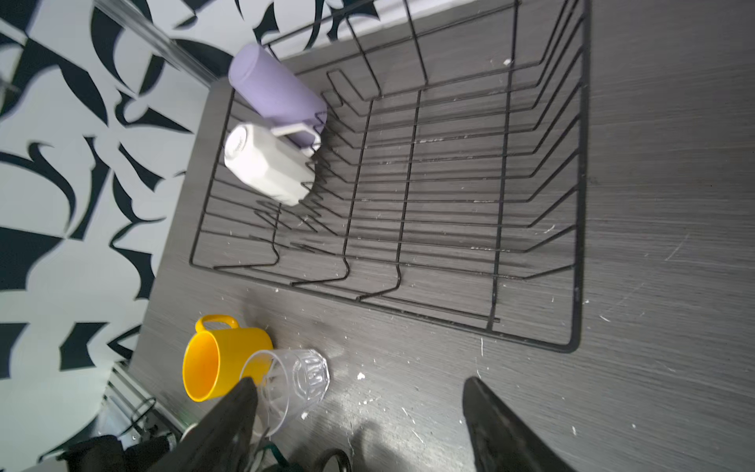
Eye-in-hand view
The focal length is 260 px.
Find x, y, z, in centimeters, such that the lilac tumbler is at the fingertip point plus (x, y, z) along the camera axes x forward, y left, z up. Answer: 24.5, 12.2, 23.3
Give the coordinates of the yellow mug relative to where the fingertips meet when the gripper is closed, in centimeters, camera axes x forward, y left, z up. Answer: 23.3, 18.0, -7.9
